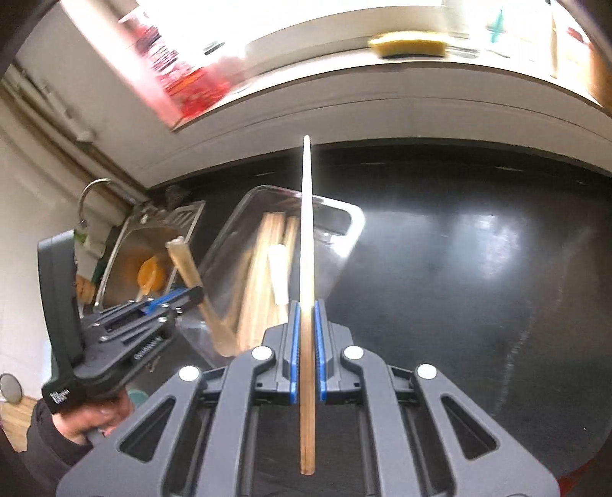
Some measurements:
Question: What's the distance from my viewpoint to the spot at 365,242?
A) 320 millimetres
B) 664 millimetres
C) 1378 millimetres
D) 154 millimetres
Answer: A) 320 millimetres

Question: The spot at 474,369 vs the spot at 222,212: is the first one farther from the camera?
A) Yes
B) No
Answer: B) No

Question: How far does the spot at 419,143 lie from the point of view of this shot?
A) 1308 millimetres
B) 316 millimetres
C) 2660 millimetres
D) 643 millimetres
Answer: B) 316 millimetres

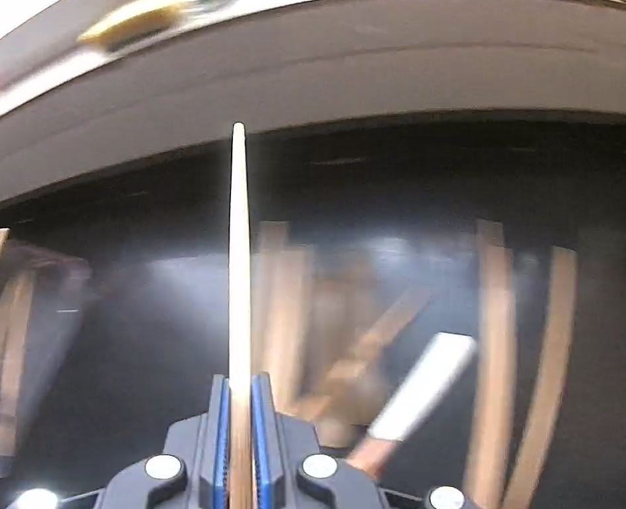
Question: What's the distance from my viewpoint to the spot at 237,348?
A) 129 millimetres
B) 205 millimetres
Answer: A) 129 millimetres

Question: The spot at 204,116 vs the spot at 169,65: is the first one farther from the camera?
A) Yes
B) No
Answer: A) Yes

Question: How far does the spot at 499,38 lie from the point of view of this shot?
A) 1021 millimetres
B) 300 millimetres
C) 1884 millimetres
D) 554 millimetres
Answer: B) 300 millimetres

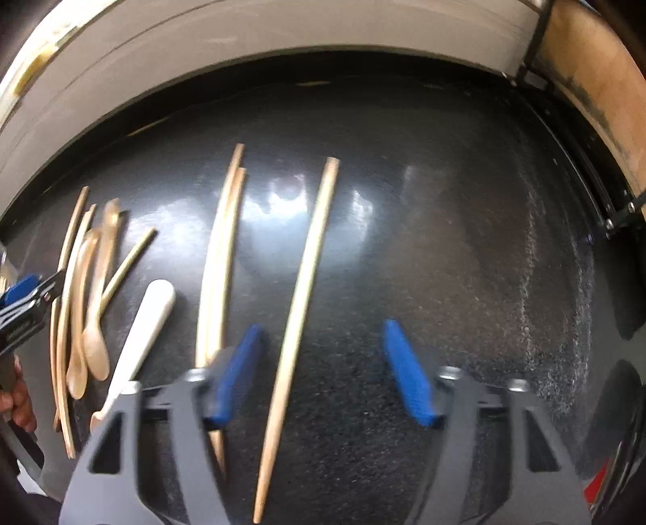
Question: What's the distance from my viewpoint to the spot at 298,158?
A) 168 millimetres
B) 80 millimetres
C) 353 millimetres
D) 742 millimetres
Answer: A) 168 millimetres

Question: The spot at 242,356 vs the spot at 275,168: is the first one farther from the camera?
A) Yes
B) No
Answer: B) No

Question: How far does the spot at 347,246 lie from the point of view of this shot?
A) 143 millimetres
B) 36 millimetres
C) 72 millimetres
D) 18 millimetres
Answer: A) 143 millimetres

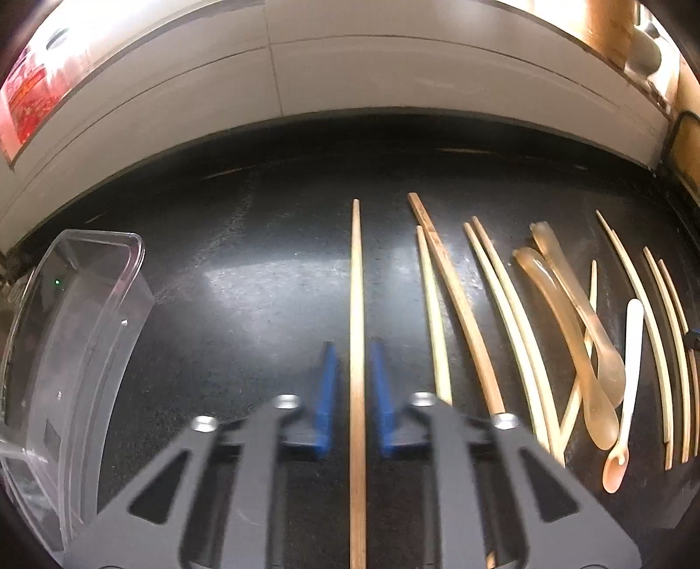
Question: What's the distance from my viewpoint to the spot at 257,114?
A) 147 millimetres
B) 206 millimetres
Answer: B) 206 millimetres

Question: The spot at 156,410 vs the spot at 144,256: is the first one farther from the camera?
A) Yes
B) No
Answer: B) No

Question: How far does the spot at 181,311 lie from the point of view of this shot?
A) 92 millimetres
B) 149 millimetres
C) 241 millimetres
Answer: B) 149 millimetres

